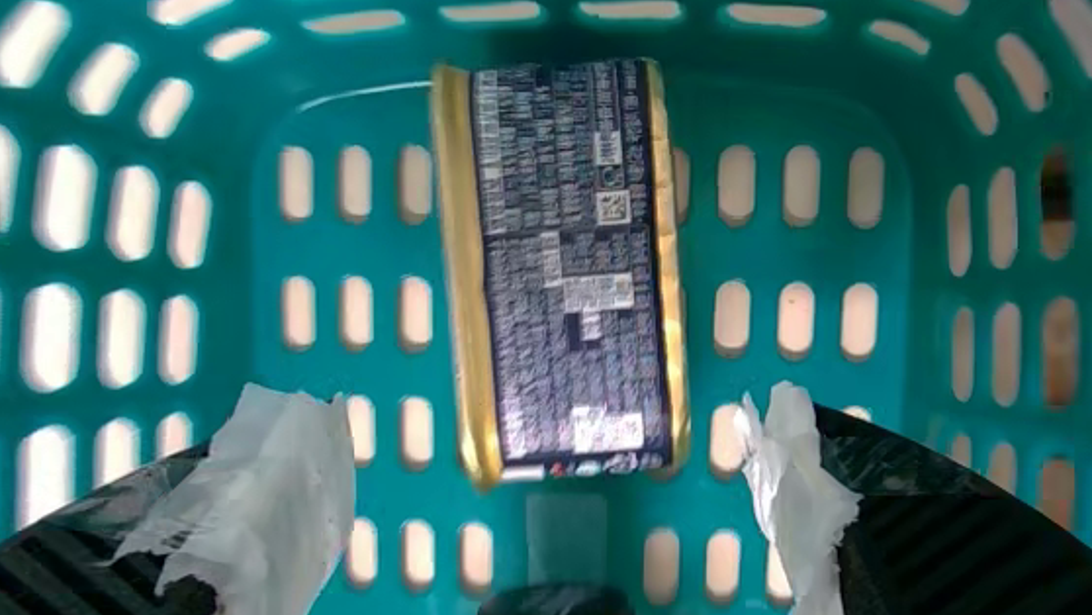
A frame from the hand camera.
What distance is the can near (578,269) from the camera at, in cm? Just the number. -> 17.3
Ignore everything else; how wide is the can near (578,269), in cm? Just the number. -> 5.2
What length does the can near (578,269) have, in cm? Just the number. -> 9.2
